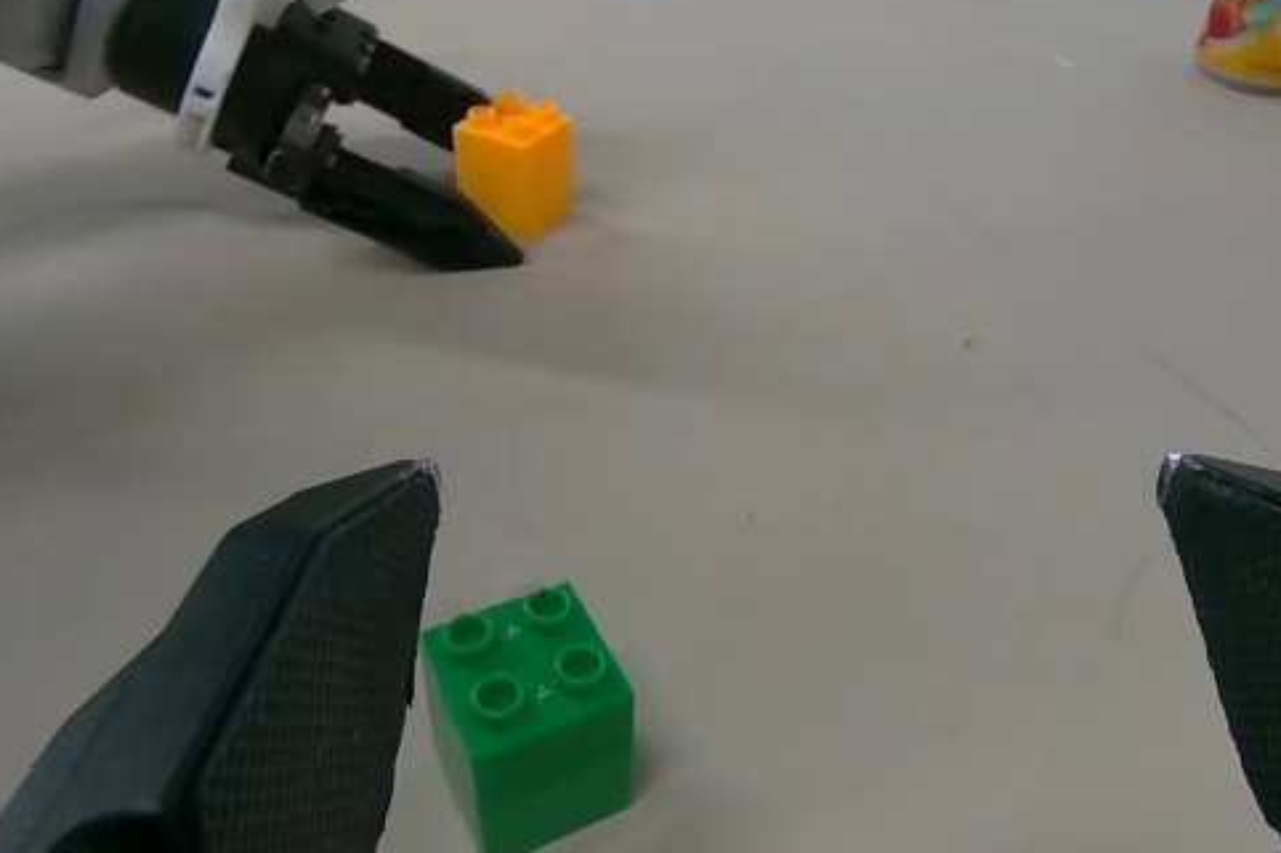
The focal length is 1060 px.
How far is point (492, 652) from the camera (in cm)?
18.7
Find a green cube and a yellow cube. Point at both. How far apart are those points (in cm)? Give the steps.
Green cube: pixel (532, 721), depth ~ 17.8 cm
Yellow cube: pixel (514, 166), depth ~ 35.4 cm
Difference in the image plane ~ 13.4 cm
Depth difference = 35.4 - 17.8 = 17.6 cm
Straight-line distance = sqrt(difference in the image plane**2 + depth difference**2) = sqrt(13.4**2 + 17.6**2) = 22.1 cm
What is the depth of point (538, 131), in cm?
35.8
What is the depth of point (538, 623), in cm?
19.0
